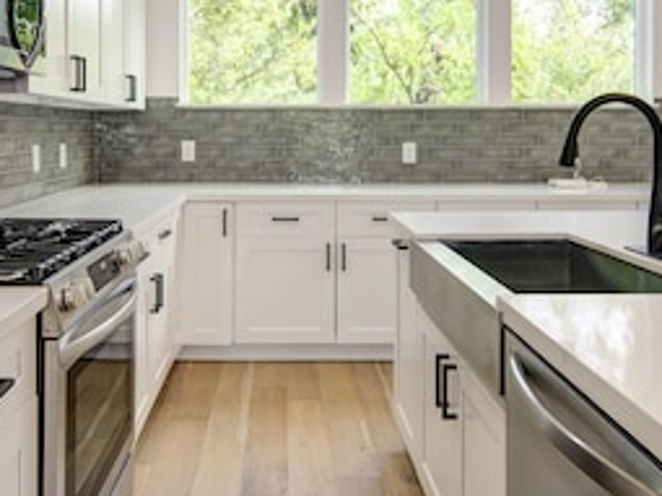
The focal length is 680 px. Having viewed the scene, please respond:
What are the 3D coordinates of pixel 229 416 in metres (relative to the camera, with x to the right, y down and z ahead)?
(-0.44, 0.67, 2.97)

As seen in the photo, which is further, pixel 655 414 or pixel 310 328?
pixel 310 328

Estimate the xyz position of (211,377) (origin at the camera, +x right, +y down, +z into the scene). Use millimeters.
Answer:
(-592, 593, 3403)

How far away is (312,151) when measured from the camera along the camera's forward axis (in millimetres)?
3939

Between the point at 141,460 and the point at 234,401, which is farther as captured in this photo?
the point at 234,401

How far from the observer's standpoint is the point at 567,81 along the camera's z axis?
4057mm

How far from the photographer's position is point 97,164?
3.78 meters

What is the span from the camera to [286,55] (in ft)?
12.7

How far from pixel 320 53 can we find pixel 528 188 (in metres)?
1.39

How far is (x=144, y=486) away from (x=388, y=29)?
9.01 feet

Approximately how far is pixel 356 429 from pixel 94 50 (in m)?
1.86

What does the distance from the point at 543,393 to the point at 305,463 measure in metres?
1.62

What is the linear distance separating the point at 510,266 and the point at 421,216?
0.34 meters

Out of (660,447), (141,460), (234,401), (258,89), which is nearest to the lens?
(660,447)

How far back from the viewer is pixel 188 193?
3357 mm

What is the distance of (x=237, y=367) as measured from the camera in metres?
3.55

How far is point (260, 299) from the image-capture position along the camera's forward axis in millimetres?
3523

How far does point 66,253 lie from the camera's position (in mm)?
1562

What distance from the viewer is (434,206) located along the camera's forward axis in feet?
11.6

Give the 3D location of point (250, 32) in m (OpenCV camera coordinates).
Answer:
(-0.49, -1.29, 3.86)

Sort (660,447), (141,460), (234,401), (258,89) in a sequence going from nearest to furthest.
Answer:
(660,447), (141,460), (234,401), (258,89)

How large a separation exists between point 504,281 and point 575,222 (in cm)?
32

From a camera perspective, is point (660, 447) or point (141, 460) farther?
point (141, 460)
